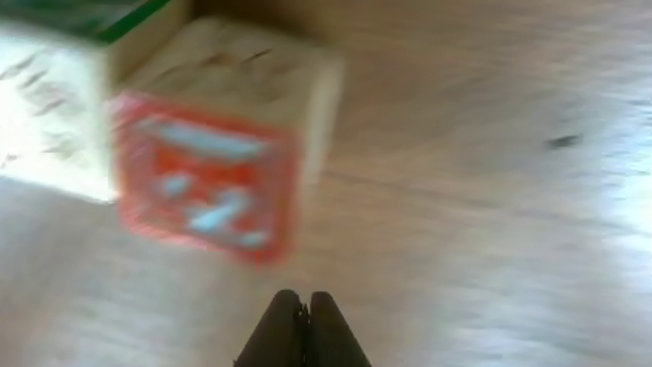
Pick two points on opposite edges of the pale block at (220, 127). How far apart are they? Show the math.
Physical size ≈ 4.1 cm
Edge pixels: (191, 239), (247, 24)
Size in the image = sqrt((247 - 191)^2 + (239 - 24)^2) = 222 px
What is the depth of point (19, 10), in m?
0.080
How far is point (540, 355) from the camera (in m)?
0.129
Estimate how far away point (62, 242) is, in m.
0.150
